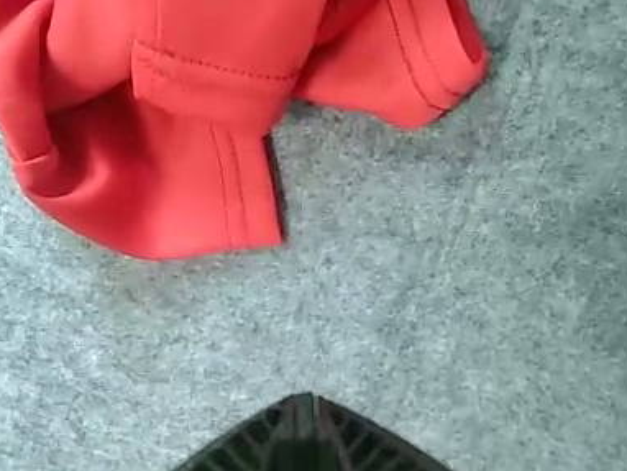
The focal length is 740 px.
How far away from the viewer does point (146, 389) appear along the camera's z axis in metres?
0.269

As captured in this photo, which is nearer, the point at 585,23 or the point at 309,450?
the point at 309,450

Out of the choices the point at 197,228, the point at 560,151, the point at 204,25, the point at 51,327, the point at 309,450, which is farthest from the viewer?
the point at 51,327

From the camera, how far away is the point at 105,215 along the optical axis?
0.803 feet

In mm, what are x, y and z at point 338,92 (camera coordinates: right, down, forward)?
(8, -44, 234)

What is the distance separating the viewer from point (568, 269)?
0.231 metres

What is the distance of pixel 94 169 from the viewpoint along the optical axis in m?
0.250

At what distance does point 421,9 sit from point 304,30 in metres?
0.041

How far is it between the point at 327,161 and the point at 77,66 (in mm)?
82

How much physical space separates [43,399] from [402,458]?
206mm

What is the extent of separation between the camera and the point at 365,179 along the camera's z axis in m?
0.249

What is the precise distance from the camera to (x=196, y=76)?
219mm

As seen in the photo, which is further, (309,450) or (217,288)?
(217,288)

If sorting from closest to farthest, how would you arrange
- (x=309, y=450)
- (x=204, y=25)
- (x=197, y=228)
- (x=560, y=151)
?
(x=309, y=450)
(x=204, y=25)
(x=560, y=151)
(x=197, y=228)

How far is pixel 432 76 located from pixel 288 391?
116 millimetres

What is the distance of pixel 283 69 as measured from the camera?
22.1cm

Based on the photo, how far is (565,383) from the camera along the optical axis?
230 mm

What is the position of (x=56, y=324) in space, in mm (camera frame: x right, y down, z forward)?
(-95, 33, 278)

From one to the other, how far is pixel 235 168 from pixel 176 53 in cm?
5.0

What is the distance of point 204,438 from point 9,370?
80 mm

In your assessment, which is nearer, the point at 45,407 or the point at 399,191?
the point at 399,191

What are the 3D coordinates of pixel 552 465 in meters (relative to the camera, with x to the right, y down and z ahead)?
(0.076, 0.073, 0.229)

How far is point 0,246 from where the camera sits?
284mm
